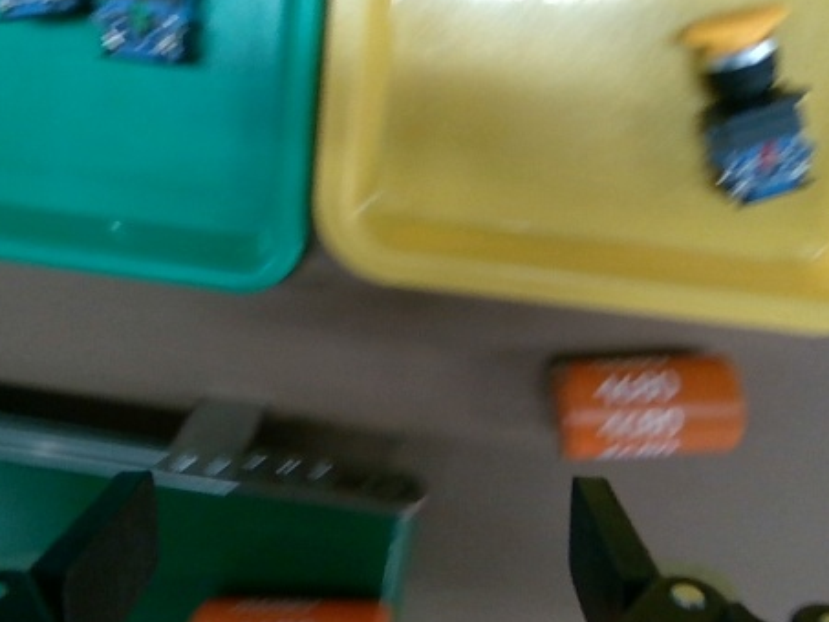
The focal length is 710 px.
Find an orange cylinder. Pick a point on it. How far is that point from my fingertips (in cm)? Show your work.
Where the fingertips would meet: at (369, 494), depth ≈ 16.4 cm
Orange cylinder: at (637, 407), depth ≈ 32.2 cm
Forward = object depth - fingertip depth = 32.2 - 16.4 = 15.8 cm
Right of the fingertips ≈ 11.2 cm
Down from the fingertips ≈ 1.8 cm
Straight-line distance = √(forward² + right² + down²) = √(15.8² + 11.2² + 1.8²) = 19.5 cm
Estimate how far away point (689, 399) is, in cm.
32.3
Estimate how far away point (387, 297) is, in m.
0.350
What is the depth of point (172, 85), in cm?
32.4
